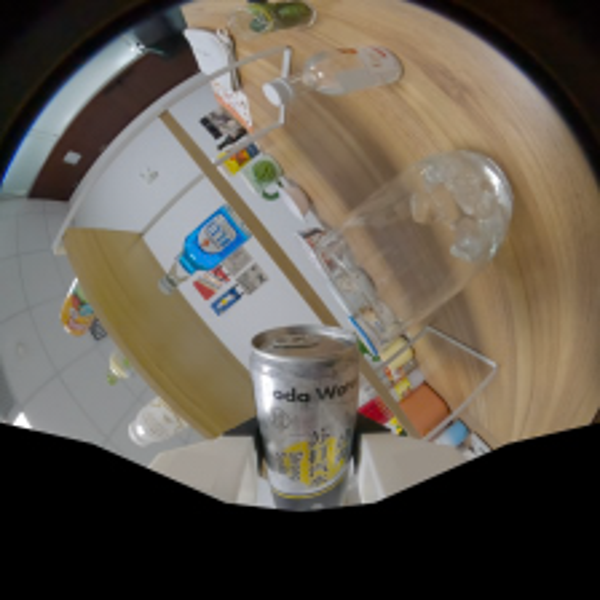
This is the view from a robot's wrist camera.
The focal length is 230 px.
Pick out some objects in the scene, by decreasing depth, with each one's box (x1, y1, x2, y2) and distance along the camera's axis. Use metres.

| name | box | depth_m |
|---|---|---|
| brown box | [399, 383, 450, 437] | 0.641 |
| clear glass bottle | [129, 396, 188, 447] | 0.205 |
| blue bottle | [158, 206, 252, 295] | 0.176 |
| clear glass bottle | [313, 150, 512, 335] | 0.085 |

